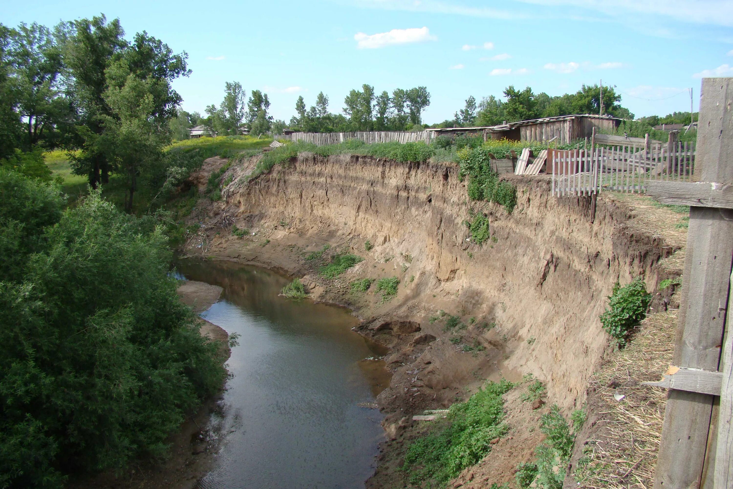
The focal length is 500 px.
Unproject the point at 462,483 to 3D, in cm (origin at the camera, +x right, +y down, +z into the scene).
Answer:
(217, 540, 1141)

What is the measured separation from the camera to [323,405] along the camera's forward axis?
16.9 metres

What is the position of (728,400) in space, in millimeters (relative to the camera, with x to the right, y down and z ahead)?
(3253, 1402, 4535)

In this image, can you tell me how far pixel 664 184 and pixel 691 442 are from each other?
2.50m

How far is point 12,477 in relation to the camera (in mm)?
10312

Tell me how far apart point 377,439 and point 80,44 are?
41065mm

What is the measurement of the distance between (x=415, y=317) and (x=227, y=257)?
19867 mm

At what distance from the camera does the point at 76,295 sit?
11891 millimetres

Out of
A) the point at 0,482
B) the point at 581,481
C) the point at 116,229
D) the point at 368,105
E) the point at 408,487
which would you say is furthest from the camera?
the point at 368,105

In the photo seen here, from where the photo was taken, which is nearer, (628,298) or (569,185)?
(628,298)

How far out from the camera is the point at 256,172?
41.3m

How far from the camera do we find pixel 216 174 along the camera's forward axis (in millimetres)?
44375

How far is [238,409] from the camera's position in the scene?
55.7 ft

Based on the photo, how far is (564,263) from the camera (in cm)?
1563

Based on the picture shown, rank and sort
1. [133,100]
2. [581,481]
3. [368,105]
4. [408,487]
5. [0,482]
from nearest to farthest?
[581,481] < [0,482] < [408,487] < [133,100] < [368,105]

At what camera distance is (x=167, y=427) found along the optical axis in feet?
45.2

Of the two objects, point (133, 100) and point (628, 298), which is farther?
point (133, 100)

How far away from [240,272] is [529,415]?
2539 cm

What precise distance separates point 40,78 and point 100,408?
1459 inches

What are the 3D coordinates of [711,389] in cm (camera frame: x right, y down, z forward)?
(318, 134, 464)

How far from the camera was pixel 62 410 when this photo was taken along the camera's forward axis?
11477 mm

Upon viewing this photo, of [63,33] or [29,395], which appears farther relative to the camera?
[63,33]

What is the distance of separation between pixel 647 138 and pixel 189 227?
35827 millimetres
